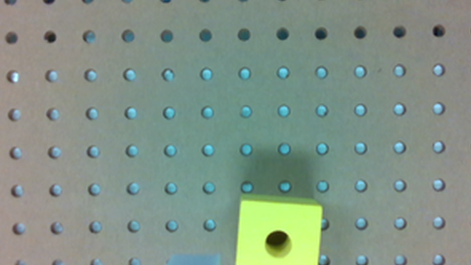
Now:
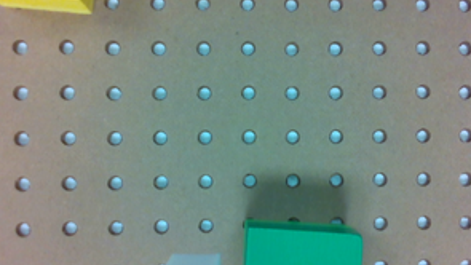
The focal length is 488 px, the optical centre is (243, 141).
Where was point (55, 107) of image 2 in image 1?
out of view
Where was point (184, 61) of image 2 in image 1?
out of view
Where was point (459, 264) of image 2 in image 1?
out of view
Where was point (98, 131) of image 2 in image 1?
out of view
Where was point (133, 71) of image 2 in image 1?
out of view
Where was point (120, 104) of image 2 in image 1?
out of view
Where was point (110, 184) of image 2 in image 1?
out of view
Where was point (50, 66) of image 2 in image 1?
out of view
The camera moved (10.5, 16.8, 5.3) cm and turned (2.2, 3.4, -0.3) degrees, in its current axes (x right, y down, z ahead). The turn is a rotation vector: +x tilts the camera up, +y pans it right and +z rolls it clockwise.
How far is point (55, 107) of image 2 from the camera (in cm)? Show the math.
In image 1: out of view, so can't triangulate
Depth ≈ 26.8 cm
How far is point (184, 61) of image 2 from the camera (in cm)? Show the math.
In image 1: out of view, so can't triangulate
Depth ≈ 27.1 cm
